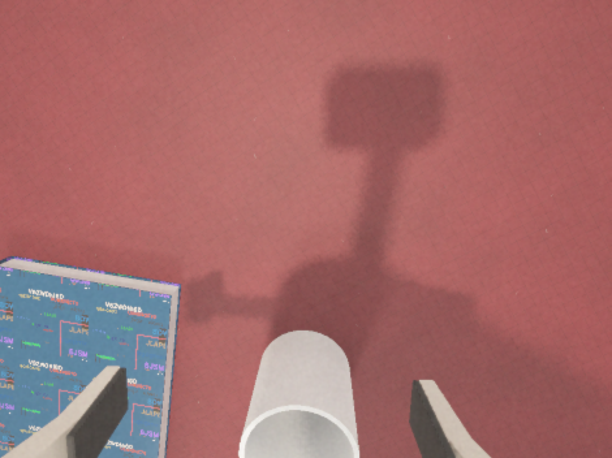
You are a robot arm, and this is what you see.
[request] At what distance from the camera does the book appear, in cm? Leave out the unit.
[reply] 33.1
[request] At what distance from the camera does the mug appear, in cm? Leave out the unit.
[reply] 26.4
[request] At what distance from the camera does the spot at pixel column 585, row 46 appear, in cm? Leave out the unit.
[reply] 27.2
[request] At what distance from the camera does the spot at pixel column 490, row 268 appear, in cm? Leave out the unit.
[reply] 31.0
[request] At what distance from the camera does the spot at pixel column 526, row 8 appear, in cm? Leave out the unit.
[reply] 27.0
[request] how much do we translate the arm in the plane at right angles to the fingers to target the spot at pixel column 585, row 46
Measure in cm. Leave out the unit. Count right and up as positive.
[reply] [+19.1, +14.8]
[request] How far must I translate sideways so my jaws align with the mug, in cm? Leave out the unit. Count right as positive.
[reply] +1.6
